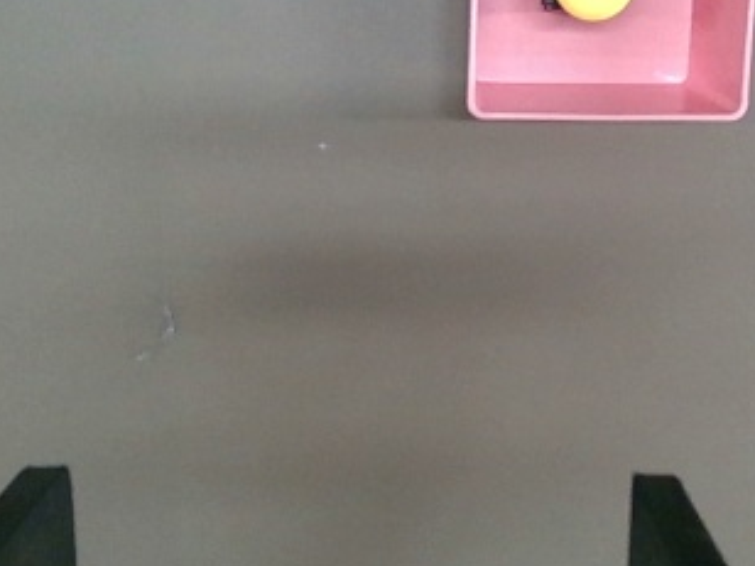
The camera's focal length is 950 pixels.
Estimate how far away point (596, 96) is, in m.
0.520
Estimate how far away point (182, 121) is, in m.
0.538
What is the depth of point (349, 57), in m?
0.538
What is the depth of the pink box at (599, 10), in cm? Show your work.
Actual size ≈ 15.2 cm
Endpoints: (468, 7), (752, 15)
Apparent size = sqrt((752 - 468)^2 + (15 - 7)^2) = 284 px
Depth = focal length * actual size / apparent size = 950 * 15.2 / 284 = 50.8 cm
